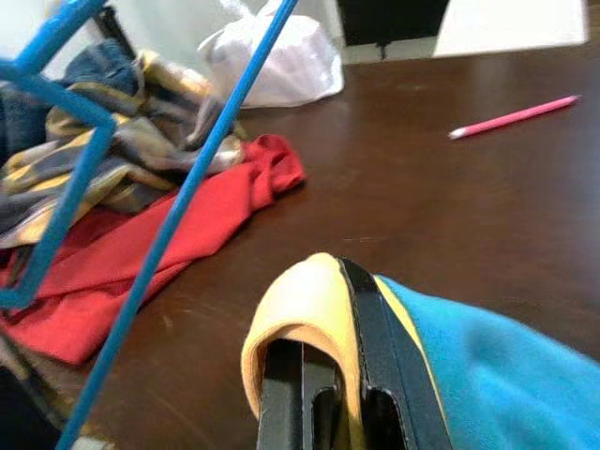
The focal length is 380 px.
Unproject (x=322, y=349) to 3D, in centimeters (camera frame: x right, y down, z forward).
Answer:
(0.4, 2.4, 7.0)

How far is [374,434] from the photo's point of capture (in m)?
0.066

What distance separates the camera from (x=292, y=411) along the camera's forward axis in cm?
6.3

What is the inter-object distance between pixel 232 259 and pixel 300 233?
7.3cm

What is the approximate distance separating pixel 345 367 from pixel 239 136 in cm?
49.2

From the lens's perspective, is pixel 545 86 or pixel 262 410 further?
pixel 545 86

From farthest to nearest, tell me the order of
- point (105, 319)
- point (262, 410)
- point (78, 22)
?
1. point (105, 319)
2. point (78, 22)
3. point (262, 410)

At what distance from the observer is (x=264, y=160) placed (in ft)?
1.509

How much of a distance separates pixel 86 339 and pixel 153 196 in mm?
168

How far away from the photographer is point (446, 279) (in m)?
0.276

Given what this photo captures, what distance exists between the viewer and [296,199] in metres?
0.429

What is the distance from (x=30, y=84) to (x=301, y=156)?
0.399 m

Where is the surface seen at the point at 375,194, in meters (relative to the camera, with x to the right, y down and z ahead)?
(0.076, -0.025, 0.390)

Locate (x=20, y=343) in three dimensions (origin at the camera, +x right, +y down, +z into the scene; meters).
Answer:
(-0.283, 0.125, 0.374)

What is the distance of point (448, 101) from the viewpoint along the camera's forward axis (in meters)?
0.491

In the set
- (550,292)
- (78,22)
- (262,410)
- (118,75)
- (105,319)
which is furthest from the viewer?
(118,75)

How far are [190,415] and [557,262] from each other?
0.898ft

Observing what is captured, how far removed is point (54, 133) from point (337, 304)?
485 millimetres

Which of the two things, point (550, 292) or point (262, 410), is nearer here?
point (262, 410)

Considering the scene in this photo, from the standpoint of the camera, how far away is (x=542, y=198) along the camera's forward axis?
305mm

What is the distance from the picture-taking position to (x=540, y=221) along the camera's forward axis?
0.940ft

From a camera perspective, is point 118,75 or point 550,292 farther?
point 118,75

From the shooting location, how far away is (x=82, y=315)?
1.162ft
